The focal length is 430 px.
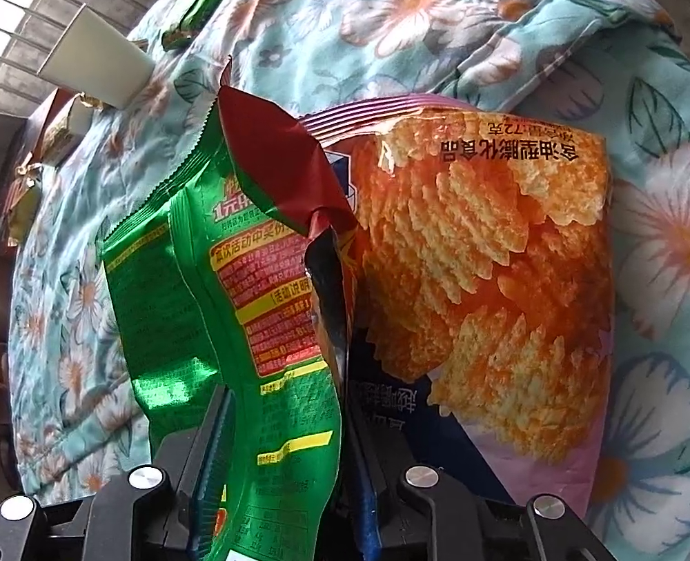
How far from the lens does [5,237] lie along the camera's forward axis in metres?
0.77

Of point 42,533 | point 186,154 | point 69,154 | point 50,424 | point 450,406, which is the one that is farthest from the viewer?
point 69,154

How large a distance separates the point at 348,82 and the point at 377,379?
0.407 ft

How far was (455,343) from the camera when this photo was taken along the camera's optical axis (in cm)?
10.6

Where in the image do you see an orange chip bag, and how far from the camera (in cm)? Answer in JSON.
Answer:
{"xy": [493, 269], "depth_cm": 10.4}

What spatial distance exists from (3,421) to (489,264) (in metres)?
1.42

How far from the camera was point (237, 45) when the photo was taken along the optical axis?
0.22 meters

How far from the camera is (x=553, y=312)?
9.4 centimetres

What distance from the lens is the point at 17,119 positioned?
958 mm

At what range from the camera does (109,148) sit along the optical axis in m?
0.29

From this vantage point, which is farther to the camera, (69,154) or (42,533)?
(69,154)

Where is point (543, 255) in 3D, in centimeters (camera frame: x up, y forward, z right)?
(0.6, 9.8, 5.0)

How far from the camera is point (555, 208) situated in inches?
3.89

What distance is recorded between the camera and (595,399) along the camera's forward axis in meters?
0.09

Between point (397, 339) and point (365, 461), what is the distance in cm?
4.0

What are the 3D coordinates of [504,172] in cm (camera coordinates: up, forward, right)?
(2.9, 10.8, 4.4)

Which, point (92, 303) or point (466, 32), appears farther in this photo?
point (92, 303)

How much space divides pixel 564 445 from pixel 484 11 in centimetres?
15.3
